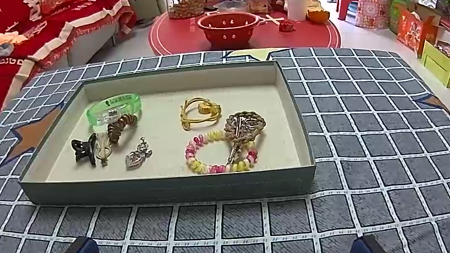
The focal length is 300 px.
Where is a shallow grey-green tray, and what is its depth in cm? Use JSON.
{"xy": [174, 190], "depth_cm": 25.2}
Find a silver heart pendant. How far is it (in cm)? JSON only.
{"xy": [137, 154], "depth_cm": 30.7}
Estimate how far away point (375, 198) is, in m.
0.248
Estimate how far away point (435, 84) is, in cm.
146.2
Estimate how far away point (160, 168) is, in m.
0.296
